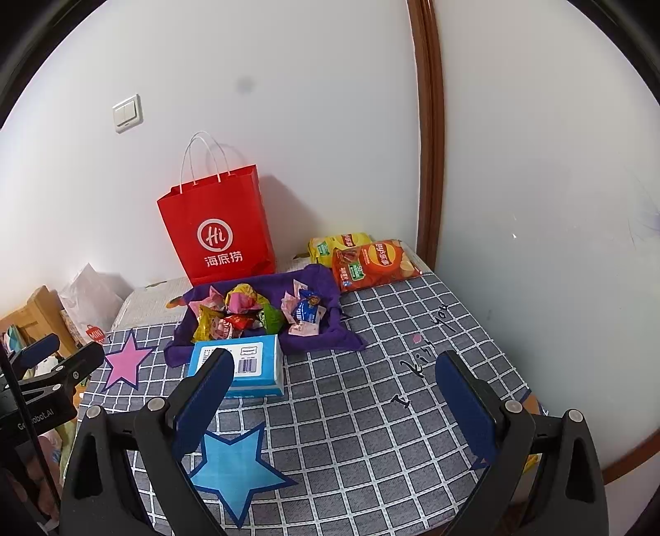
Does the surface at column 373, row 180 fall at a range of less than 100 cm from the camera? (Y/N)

Y.

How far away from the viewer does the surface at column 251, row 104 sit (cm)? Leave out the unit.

47.6

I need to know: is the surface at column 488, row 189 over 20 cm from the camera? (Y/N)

Y.

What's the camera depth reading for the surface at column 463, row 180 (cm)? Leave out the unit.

55.9

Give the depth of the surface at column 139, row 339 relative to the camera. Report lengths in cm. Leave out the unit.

46.8

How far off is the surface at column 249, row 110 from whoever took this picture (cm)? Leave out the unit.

48.5

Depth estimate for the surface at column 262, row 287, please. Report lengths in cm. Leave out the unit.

58.2

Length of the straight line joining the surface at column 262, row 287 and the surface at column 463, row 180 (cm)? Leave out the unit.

57.3

